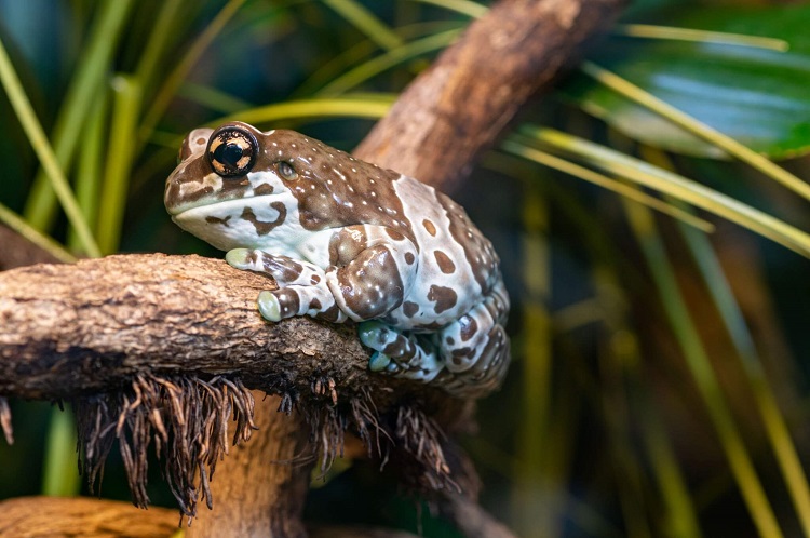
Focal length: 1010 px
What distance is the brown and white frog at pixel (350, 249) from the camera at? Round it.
16 centimetres
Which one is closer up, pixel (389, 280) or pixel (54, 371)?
Pixel (54, 371)
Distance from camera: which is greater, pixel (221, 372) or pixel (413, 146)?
Pixel (413, 146)
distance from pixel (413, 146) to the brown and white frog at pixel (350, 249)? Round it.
6 centimetres
